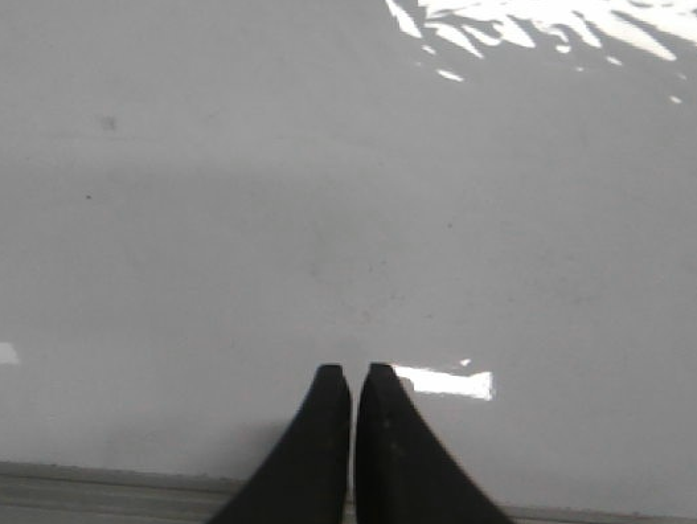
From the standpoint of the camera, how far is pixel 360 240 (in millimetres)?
160

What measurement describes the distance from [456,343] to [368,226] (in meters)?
0.04

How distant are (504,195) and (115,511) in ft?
0.38

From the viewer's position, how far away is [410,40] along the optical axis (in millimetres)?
161

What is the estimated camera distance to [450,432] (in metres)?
0.16

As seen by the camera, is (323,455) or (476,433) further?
(476,433)

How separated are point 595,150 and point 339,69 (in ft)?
0.22

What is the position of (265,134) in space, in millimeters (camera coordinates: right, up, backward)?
(-21, 32, -162)

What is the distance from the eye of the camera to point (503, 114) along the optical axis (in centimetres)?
16.0

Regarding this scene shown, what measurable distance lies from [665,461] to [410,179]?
0.294 feet

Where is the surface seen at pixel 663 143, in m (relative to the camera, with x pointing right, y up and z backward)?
(0.077, 0.029, -0.158)

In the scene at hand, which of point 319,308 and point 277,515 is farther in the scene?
point 319,308

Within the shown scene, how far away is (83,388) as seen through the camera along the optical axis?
0.16m

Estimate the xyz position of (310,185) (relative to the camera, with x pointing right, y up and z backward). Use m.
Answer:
(-0.010, 0.019, -0.161)

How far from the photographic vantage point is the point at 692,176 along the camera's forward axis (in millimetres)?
158

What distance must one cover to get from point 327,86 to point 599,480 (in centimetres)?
11.5

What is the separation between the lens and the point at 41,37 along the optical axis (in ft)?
0.54

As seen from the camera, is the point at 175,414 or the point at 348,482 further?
the point at 175,414

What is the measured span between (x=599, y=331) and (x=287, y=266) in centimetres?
7.7

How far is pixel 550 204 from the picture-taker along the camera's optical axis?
15.9 centimetres

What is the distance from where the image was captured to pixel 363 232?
0.526ft
